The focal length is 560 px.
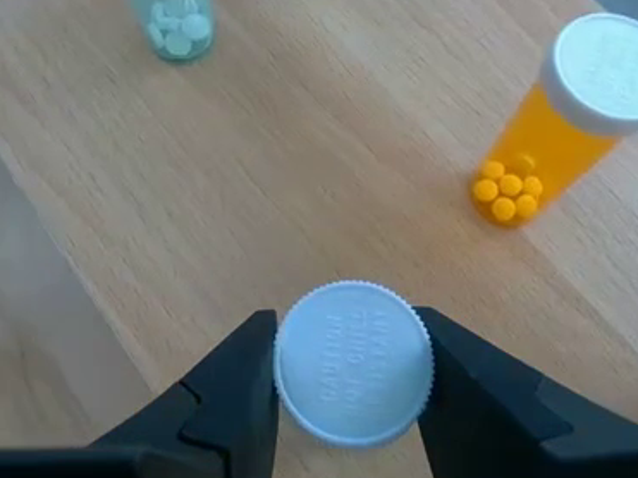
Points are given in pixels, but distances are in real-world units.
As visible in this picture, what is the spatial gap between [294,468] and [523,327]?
0.244ft

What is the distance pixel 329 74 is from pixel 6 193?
132mm

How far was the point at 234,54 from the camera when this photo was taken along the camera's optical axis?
183 millimetres

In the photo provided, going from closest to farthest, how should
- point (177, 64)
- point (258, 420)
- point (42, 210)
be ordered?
point (258, 420) → point (42, 210) → point (177, 64)

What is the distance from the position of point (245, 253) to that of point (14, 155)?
0.077 meters

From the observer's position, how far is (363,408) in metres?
0.087

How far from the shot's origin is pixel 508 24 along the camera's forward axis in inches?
7.65

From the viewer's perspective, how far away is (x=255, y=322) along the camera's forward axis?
98mm

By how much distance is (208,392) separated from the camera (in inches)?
2.74

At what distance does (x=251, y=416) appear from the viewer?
0.235 ft

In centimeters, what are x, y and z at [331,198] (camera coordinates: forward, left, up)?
(16.8, -0.3, 1.2)

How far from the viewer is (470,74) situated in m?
0.186

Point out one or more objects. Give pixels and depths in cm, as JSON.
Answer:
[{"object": "orange bottle", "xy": [573, 112], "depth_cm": 11.4}, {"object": "white-capped bottle", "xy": [353, 361], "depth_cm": 8.9}]

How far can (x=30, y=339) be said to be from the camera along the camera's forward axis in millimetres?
191

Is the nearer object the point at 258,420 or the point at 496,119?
the point at 258,420

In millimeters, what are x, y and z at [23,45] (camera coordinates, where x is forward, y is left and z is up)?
(178, 98, 64)

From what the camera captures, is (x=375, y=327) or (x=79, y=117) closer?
(x=375, y=327)
